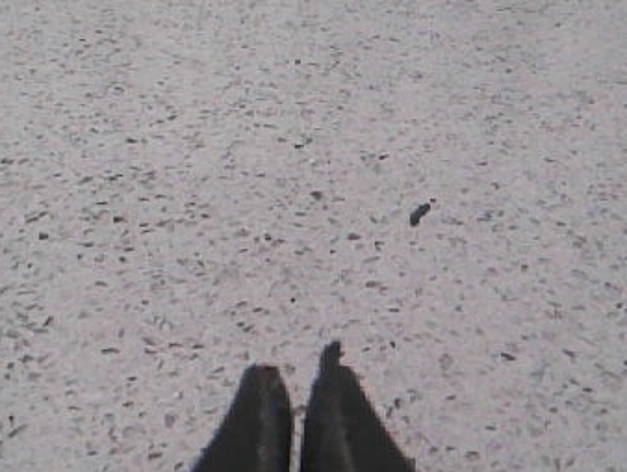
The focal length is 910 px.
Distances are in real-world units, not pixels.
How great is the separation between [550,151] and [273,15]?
11.0 centimetres

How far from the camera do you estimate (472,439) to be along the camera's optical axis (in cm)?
17.4

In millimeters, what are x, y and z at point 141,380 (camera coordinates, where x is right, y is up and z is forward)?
(-33, -28, 179)

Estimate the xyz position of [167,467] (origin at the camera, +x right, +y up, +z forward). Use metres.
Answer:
(-0.026, -0.040, 0.165)

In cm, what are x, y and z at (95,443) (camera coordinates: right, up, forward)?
(-3.9, -3.7, 16.8)

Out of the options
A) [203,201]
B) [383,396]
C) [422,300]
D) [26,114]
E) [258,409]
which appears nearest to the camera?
[258,409]

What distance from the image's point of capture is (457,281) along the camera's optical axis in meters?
0.208

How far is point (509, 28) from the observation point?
31.2 centimetres

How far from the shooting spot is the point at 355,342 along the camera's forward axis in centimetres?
19.1

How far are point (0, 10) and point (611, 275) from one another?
21.0cm

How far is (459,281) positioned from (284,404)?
0.366 ft

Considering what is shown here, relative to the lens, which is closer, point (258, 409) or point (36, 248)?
point (258, 409)

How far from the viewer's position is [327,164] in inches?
9.49

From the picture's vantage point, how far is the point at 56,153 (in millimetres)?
237

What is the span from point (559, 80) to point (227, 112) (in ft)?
0.346

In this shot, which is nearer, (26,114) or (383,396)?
(383,396)

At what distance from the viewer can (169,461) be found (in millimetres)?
166

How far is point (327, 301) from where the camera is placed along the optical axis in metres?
0.200

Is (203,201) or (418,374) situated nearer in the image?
(418,374)

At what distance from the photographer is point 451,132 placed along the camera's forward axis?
0.257m

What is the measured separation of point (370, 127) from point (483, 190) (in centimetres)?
3.9

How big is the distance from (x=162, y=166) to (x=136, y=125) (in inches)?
0.82

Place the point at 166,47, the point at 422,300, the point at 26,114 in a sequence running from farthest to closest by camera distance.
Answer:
1. the point at 166,47
2. the point at 26,114
3. the point at 422,300
